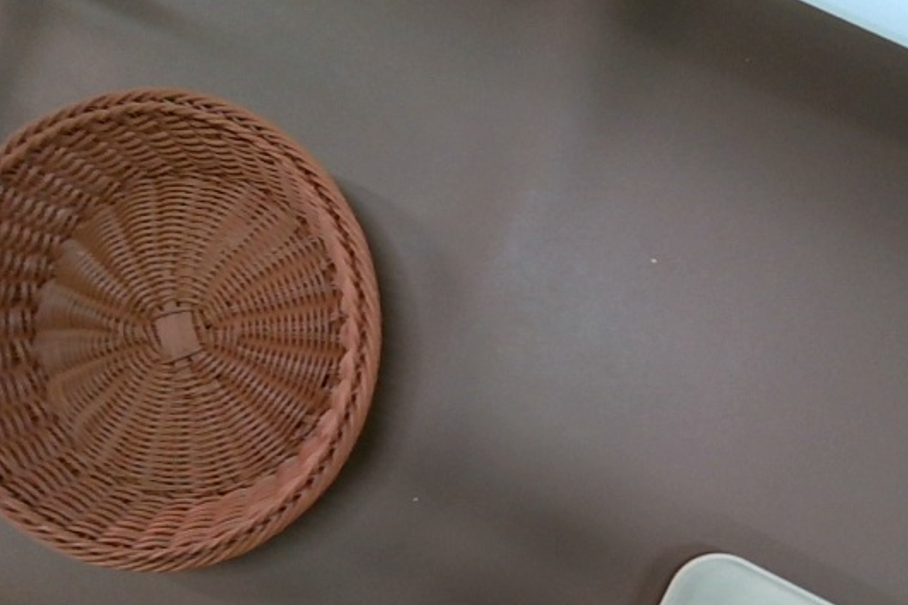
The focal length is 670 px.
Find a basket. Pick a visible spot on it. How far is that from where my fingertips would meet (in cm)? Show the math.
Where the fingertips would meet: pixel (493, 596), depth ≈ 16.3 cm
Basket: pixel (179, 333), depth ≈ 44.2 cm
Ahead = object depth − fingertip depth = 44.2 − 16.3 = 27.9 cm
Right of the fingertips ≈ -23.1 cm
Down from the fingertips ≈ -8.6 cm
Distance = √(ahead² + right² + down²) = √(27.9² + (-23.1)² + (-8.6)²) = 37.2 cm
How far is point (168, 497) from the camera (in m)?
0.448
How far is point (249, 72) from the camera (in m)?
0.457
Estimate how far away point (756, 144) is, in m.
0.432
